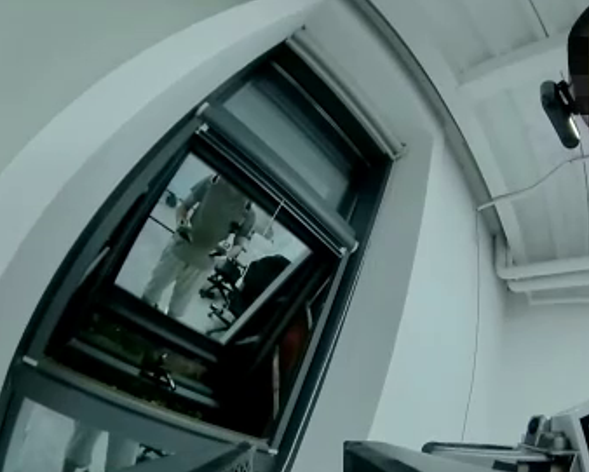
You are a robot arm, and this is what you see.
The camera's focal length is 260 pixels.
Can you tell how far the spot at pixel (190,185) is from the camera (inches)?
46.4 in
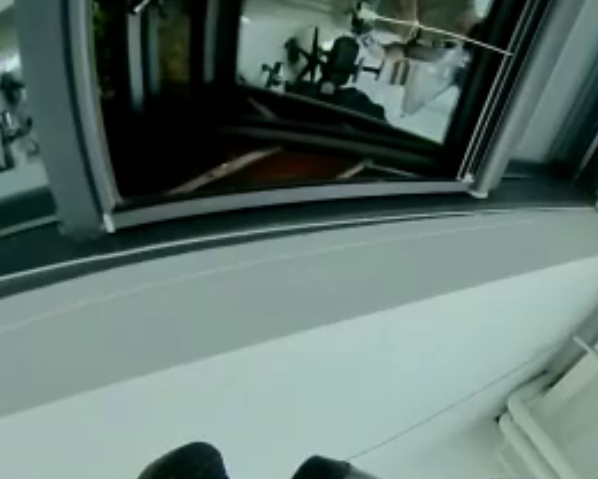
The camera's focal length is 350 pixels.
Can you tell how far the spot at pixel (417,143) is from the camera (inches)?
37.9 in
